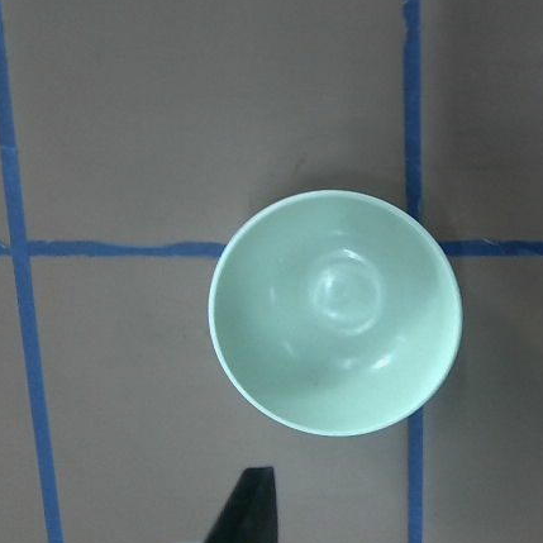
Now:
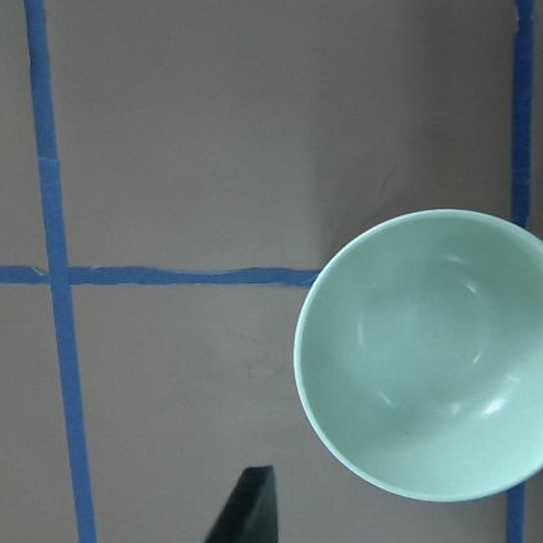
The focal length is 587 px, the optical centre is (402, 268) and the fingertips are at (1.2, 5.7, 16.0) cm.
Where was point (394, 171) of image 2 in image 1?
[302, 158]
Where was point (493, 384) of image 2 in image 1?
[385, 343]
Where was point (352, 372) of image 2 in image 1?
[266, 332]
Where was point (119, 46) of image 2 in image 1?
[66, 51]
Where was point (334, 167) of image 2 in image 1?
[252, 155]
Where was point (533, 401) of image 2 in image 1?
[416, 356]
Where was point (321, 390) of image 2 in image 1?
[236, 345]
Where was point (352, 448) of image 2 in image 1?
[264, 394]
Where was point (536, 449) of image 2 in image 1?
[416, 394]
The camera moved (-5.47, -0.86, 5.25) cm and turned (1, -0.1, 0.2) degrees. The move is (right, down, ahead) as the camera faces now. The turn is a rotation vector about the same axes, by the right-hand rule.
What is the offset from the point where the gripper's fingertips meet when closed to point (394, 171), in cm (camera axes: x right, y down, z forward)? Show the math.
Same point in image 1: (302, 158)
Lens distortion: small
Without the rotation = (302, 158) rotated by (-1, 0.1, -0.2) degrees = (303, 169)
Shift in x = 303 - 394 = -91 px
Pixels from centre = 303 - 402 = -99 px
Depth = (focal length * move right - pixels from centre * move ahead) / shift = (587 * (-5.47) - (-99) * 5.25) / (-91) = (-3210.89 - (-519.75)) / (-91) = -2691.14 / (-91) = 29.6 cm
Right of the camera = (x - centre x) * depth / focal length = (394 - 402) * 29.6 / 587 = -0.4 cm
Down from the camera = (y - centre y) * depth / focal length = (171 - 268) * 29.6 / 587 = -4.9 cm
From the fingertips = (right, down, depth) - fingertips = (-0.4, -4.9, 29.6) - (1.2, 5.7, 16.0) = (-1.6, -10.6, 13.6) cm
Would the fingertips close on that exact spot? no
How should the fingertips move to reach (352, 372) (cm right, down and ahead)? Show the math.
Same point in image 1: (266, 332)
Lens distortion: small
Without the rotation = (266, 332) rotated by (-1, 0.1, -0.2) degrees = (267, 343)
Shift in x = 267 - 352 = -85 px
Pixels from centre = 267 - 402 = -135 px
Depth = (focal length * move right - pixels from centre * move ahead) / shift = (587 * (-5.47) - (-135) * 5.25) / (-85) = (-3210.89 - (-708.75)) / (-85) = -2502.14 / (-85) = 29.4 cm
Right of the camera = (x - centre x) * depth / focal length = (352 - 402) * 29.4 / 587 = -2.5 cm
Down from the camera = (y - centre y) * depth / focal length = (372 - 268) * 29.4 / 587 = 5.2 cm
From the fingertips = (right, down, depth) - fingertips = (-2.5, 5.2, 29.4) - (1.2, 5.7, 16.0) = (-3.7, -0.5, 13.4) cm
Would the fingertips close on that exact spot? no
